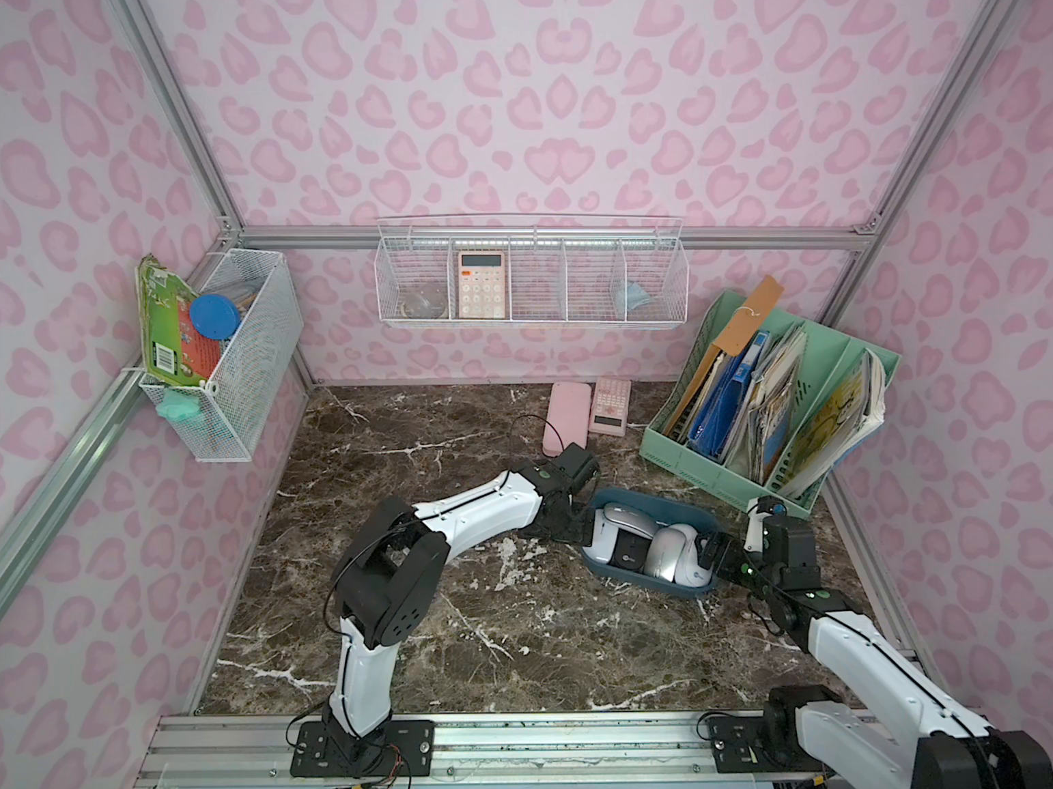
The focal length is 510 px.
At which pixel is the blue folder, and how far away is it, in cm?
(716, 409), 96.1 cm
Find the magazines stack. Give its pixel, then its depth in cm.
(773, 386), 89.7 cm
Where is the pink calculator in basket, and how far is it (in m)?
(481, 274), 0.956 m
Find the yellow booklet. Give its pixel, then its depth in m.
(861, 406), 0.823 m
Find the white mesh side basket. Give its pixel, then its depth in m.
(229, 426), 0.753 m
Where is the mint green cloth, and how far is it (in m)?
(178, 406), 0.643 m
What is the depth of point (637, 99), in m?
0.82
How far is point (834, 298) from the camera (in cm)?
107.4
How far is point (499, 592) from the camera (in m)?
0.91
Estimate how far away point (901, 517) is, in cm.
94.6
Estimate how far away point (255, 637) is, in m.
0.86
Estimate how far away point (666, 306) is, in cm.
102.4
